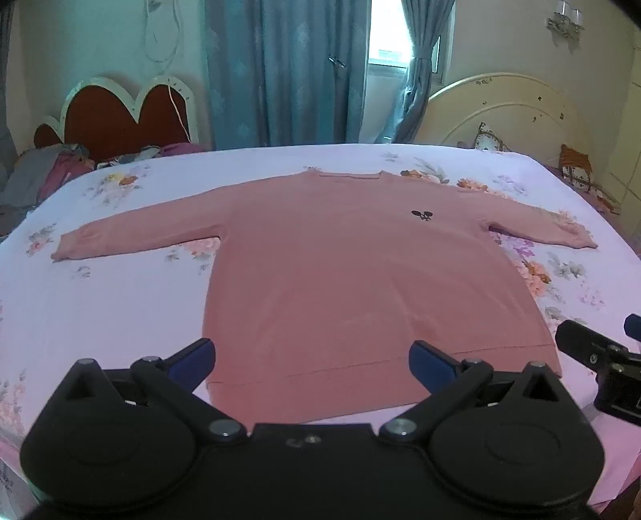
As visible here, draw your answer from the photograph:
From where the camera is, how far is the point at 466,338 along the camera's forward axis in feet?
1.140

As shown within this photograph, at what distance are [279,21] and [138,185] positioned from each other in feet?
3.836

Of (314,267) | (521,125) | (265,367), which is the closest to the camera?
(265,367)

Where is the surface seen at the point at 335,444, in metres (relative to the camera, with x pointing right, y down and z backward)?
(0.005, 0.037, -0.056)

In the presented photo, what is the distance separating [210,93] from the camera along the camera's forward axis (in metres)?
1.359

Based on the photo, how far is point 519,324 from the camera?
1.180 ft

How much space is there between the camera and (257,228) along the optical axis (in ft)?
1.698

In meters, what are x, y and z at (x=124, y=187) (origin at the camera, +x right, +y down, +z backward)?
(-0.516, -0.229, -0.677)

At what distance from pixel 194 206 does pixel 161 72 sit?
1.402 meters

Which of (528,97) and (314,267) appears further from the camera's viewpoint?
(528,97)

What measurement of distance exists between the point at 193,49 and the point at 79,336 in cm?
165.7

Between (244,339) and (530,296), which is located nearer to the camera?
(244,339)

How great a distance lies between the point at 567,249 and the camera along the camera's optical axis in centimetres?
50.0

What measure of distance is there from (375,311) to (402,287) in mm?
64

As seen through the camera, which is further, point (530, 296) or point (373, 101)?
point (373, 101)

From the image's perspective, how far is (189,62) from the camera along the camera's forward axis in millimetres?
1284

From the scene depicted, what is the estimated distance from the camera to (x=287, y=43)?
3.984 feet

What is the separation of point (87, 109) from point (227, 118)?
3.315 feet

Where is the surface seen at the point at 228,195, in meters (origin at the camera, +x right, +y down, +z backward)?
(-0.184, -0.163, -0.612)

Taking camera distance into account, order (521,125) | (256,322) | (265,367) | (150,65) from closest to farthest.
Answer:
(265,367)
(256,322)
(150,65)
(521,125)

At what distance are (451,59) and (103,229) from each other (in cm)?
190.3

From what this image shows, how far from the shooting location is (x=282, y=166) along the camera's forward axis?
73.5cm

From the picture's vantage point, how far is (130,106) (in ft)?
4.428
